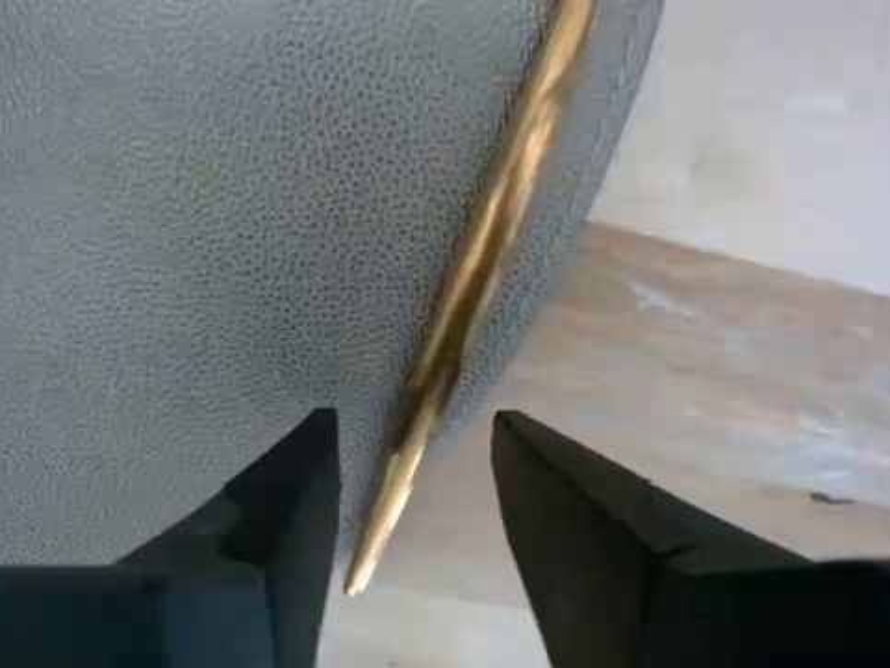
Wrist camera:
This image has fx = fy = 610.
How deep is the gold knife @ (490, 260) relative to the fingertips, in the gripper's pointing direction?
1.4 centimeters
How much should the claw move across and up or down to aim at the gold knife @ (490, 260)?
1.2 centimeters to the right / 2.9 centimeters up
